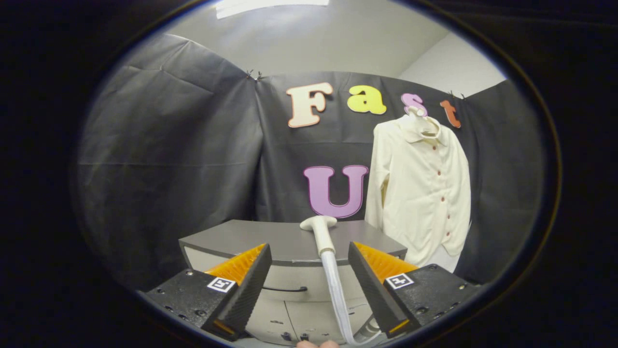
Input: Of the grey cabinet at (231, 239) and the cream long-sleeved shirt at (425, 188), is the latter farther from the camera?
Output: Yes
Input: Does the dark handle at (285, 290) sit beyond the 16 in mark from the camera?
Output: No
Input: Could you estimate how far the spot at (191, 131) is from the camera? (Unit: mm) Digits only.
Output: 437
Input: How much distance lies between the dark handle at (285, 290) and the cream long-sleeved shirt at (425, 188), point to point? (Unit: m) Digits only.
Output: 0.491
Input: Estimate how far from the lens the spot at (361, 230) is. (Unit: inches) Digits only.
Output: 16.2
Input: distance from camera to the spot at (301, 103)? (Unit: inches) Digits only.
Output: 31.6
